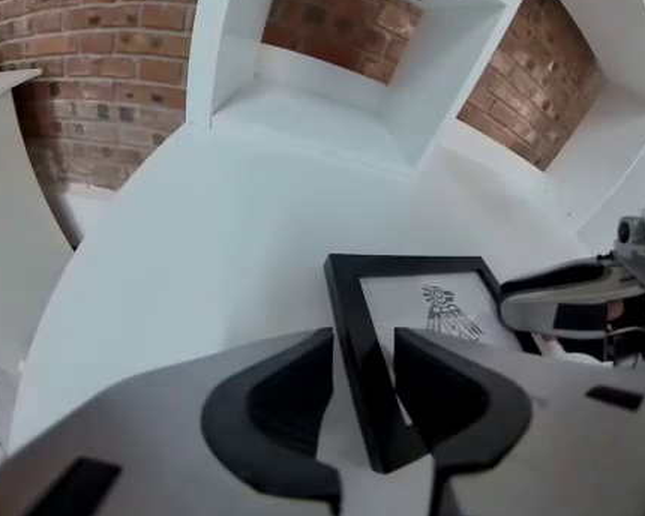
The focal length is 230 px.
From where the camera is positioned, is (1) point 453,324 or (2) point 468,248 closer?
(1) point 453,324

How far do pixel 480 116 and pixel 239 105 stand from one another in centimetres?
65.4

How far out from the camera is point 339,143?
10.02 inches

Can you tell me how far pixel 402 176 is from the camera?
0.901 ft

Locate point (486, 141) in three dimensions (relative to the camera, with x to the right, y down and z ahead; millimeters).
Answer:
(442, -307, 459)

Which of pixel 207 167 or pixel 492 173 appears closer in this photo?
pixel 207 167

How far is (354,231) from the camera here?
0.182 m

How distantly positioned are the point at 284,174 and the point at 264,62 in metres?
0.301

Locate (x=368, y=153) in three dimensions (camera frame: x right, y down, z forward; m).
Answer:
(0.055, -0.131, 0.259)

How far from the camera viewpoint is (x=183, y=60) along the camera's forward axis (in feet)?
1.145

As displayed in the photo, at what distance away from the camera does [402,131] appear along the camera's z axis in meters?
0.299

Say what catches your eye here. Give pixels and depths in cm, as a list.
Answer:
- white shelf [443, 60]: 20.0 cm

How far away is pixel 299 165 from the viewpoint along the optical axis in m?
0.217

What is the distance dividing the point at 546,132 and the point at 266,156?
98.4cm

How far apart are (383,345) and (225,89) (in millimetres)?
303

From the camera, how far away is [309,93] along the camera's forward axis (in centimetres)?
35.1

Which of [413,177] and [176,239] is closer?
[176,239]

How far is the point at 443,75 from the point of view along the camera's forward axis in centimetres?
20.3
